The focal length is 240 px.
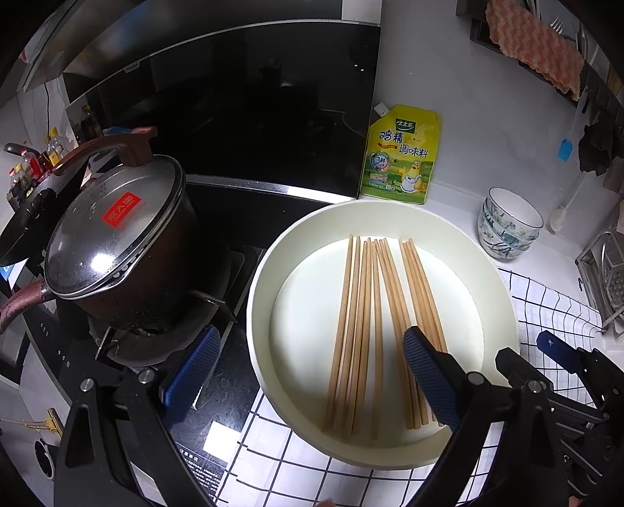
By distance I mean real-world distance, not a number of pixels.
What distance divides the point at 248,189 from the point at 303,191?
0.352ft

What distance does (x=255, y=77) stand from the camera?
263 mm

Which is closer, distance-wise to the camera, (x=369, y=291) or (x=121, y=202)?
(x=121, y=202)

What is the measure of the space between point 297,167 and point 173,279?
27.1 cm

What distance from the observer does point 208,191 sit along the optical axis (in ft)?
1.382

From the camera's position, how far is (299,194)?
1.334ft

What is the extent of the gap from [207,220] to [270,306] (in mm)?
216

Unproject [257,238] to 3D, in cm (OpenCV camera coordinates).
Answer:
(-8.2, -3.4, 34.9)

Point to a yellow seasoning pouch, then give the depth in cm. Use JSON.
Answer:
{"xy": [401, 156], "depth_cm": 36.3}

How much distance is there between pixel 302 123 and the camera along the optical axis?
311mm

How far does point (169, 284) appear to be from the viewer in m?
0.194

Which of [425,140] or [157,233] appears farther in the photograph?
[425,140]

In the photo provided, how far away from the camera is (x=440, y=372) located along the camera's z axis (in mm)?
69

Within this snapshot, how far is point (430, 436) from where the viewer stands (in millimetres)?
169

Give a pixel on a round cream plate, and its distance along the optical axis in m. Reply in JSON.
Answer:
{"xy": [312, 296], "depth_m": 0.269}

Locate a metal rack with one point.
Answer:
(604,273)

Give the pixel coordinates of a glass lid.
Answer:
[113,241]

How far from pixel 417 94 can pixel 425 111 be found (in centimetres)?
3.2

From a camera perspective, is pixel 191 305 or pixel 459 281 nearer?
pixel 191 305

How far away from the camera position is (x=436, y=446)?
0.142 meters

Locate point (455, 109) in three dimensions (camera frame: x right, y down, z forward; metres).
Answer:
(0.237, -0.252, 0.281)
